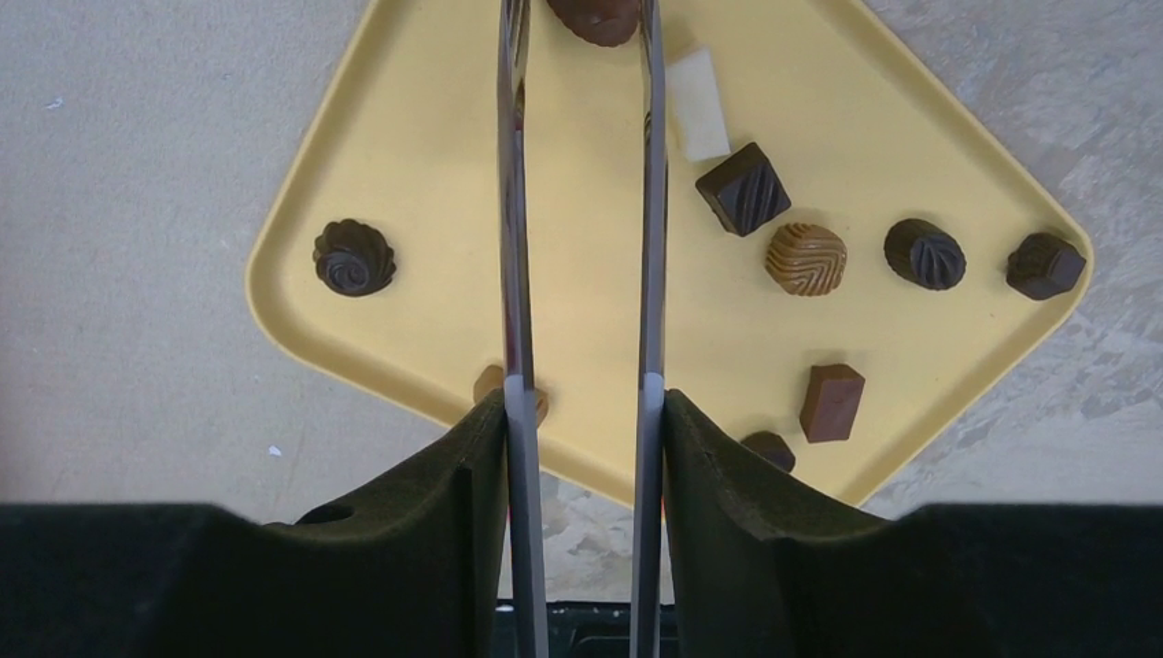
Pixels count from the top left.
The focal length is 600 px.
**Counting pixel columns from the left edge, does the dark swirled round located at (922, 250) come after the middle column?**
Yes

**Which way should the wrist camera pan, left or right, to push the dark swirled round out of the image soonest?**
Left

